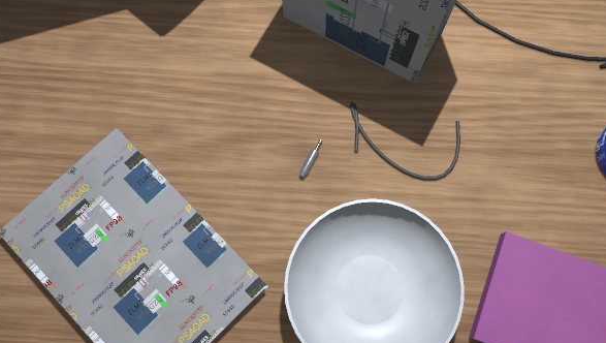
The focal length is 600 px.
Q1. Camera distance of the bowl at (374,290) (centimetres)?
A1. It's roughly 60.3 centimeters from the lens.

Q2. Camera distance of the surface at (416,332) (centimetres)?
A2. It's roughly 58.2 centimeters from the lens.

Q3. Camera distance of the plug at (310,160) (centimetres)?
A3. It's roughly 63.1 centimeters from the lens.

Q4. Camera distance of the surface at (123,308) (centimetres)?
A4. It's roughly 59.3 centimeters from the lens.

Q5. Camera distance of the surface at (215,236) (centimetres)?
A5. It's roughly 60.8 centimeters from the lens.

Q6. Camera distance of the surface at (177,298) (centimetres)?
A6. It's roughly 59.4 centimeters from the lens.

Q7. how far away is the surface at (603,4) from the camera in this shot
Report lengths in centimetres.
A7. Somewhere near 67.6 centimeters.

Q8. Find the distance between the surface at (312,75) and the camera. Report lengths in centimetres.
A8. Its depth is about 66.3 centimeters.

